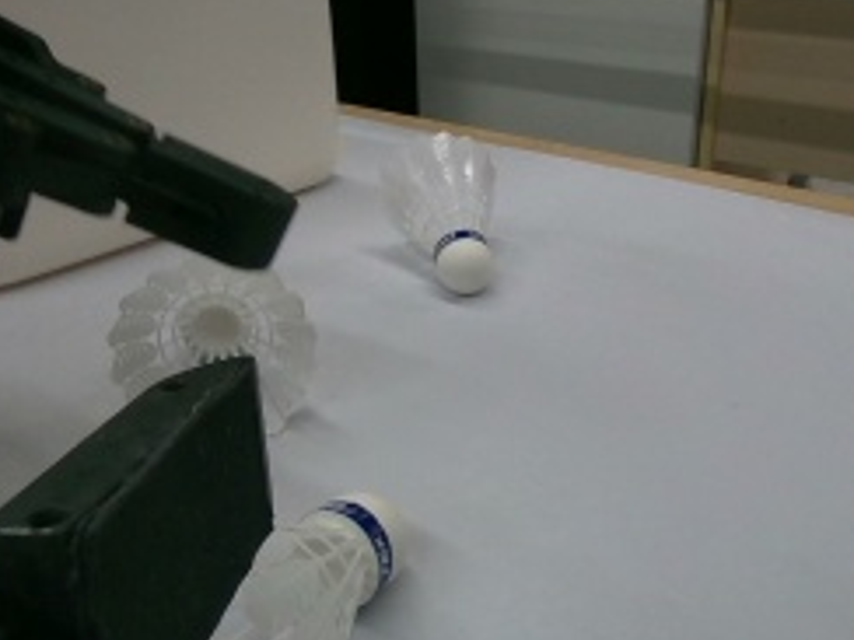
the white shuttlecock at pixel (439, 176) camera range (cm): 36.1
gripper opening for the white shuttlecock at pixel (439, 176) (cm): 5.0
